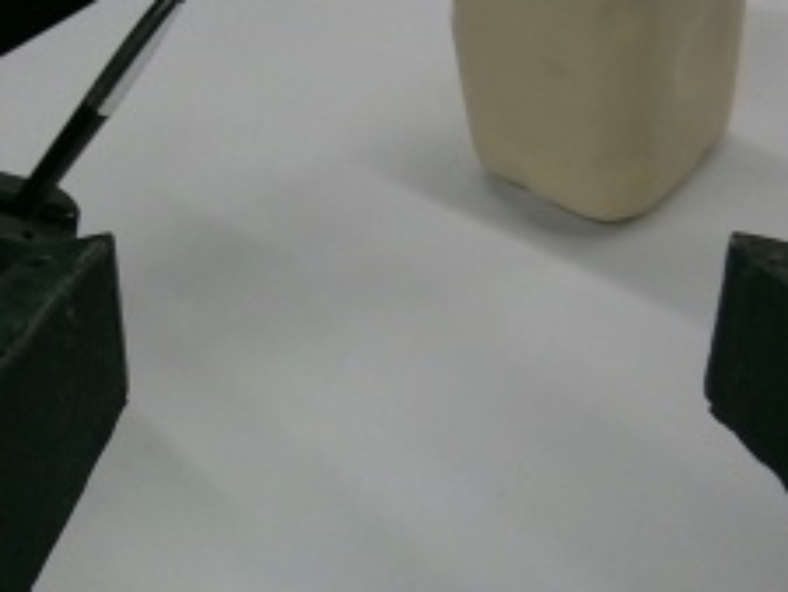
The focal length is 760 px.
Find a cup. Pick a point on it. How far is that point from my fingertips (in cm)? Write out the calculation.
Where the fingertips would meet: pixel (409, 271), depth ≈ 11.2 cm
Cup: pixel (604, 19), depth ≈ 21.8 cm
Ahead = object depth − fingertip depth = 21.8 − 11.2 = 10.6 cm
Right of the fingertips ≈ 6.4 cm
Down from the fingertips ≈ -6.6 cm
Distance = √(ahead² + right² + down²) = √(10.6² + 6.4² + (-6.6)²) = 14.0 cm
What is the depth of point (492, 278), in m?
0.278
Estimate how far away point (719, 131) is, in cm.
28.1
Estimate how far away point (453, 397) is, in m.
0.246
